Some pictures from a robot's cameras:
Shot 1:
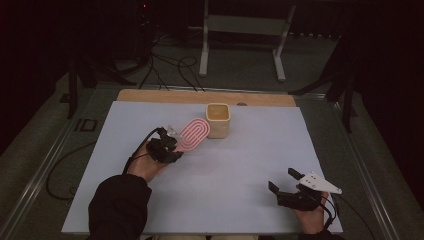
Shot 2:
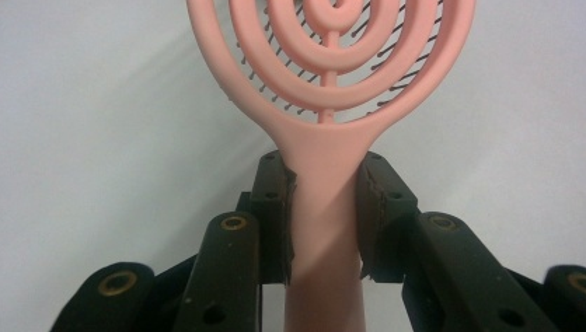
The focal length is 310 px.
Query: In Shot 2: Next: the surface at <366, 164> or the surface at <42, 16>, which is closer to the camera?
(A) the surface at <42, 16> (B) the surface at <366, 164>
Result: B
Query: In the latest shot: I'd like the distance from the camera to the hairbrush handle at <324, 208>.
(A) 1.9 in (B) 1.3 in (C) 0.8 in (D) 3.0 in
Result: D
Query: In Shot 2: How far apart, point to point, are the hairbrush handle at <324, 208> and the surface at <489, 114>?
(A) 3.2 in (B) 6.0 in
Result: B
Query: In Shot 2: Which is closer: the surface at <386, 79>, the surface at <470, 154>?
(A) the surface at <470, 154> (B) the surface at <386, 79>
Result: B
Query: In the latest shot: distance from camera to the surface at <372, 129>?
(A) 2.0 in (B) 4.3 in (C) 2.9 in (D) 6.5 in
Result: C
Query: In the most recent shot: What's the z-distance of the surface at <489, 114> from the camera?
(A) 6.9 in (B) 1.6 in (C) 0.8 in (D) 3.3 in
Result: A
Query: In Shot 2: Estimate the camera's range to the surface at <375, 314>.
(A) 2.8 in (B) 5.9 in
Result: B
